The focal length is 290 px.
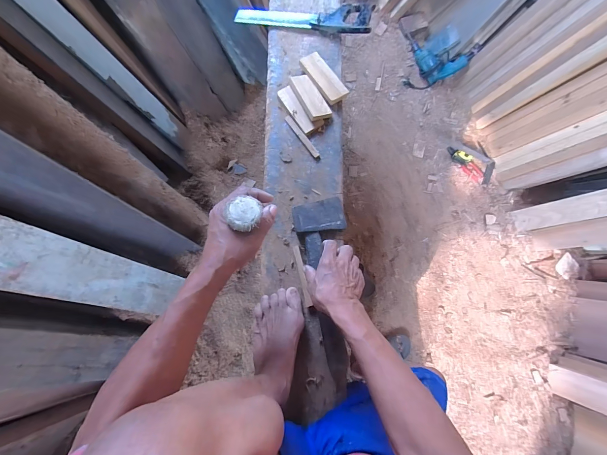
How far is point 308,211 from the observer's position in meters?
0.60

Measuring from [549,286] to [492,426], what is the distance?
59.5 cm

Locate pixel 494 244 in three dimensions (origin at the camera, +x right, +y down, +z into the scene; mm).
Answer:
(789, 70, 1184)

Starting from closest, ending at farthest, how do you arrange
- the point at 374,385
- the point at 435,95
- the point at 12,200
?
1. the point at 374,385
2. the point at 12,200
3. the point at 435,95

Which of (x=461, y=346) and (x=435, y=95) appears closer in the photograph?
(x=461, y=346)

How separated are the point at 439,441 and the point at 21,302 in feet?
2.78

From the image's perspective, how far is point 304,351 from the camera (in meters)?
0.58

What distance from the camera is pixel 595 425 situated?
101.1 centimetres

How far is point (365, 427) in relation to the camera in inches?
18.41

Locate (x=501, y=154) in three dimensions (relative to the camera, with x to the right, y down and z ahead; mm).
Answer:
(838, -307, 1210)

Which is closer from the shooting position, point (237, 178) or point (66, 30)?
point (66, 30)

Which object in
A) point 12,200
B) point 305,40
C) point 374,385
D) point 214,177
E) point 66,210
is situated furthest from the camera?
point 214,177

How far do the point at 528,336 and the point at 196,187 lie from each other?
141.9 cm

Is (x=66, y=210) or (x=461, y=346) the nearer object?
(x=66, y=210)

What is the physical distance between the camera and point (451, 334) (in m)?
1.15

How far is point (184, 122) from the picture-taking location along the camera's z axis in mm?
1075

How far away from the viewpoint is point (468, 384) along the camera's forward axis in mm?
1116

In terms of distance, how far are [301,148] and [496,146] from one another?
101.5 centimetres

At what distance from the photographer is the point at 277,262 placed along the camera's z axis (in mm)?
609

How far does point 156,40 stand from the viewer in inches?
35.06

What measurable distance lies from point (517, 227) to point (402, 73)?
33.35 inches

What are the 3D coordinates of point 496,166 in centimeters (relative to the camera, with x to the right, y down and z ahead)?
(82.8, -26.3, 122.9)

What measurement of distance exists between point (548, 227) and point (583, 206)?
5.16 inches
